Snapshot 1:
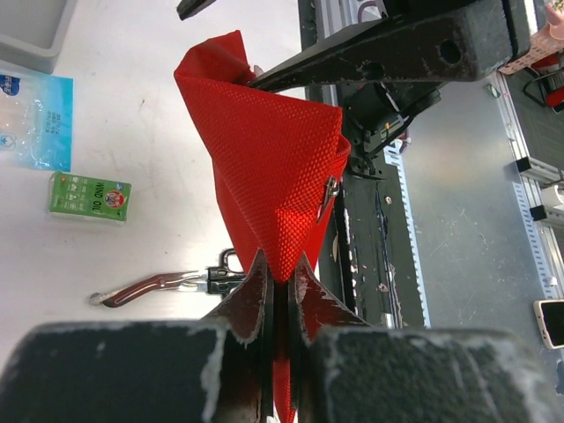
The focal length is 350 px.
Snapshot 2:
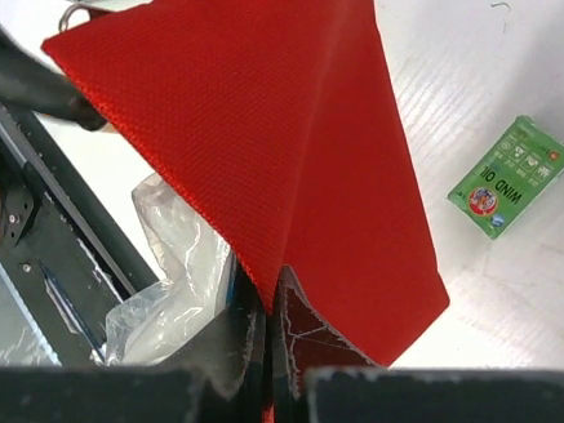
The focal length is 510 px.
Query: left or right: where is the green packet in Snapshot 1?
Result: left
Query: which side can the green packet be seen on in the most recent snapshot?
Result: right
